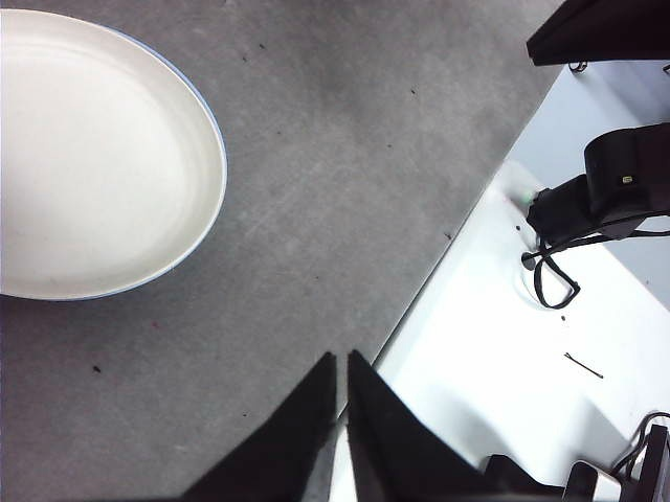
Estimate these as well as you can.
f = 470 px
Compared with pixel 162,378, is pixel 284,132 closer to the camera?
nope
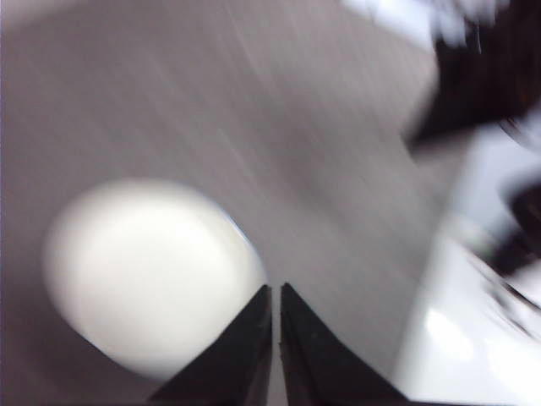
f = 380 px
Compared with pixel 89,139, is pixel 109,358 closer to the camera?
yep
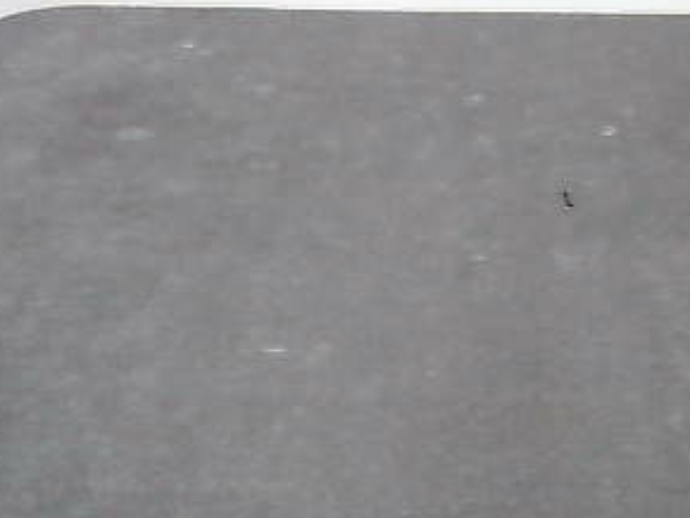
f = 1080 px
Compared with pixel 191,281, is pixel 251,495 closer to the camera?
yep
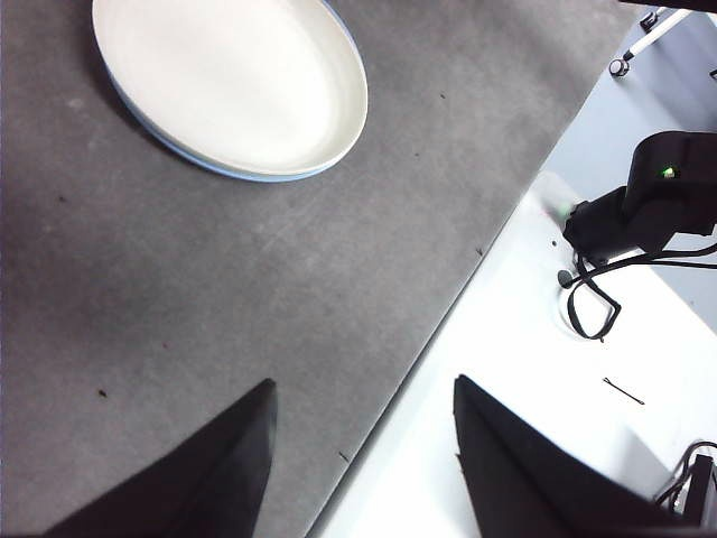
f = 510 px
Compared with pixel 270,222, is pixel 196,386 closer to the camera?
yep
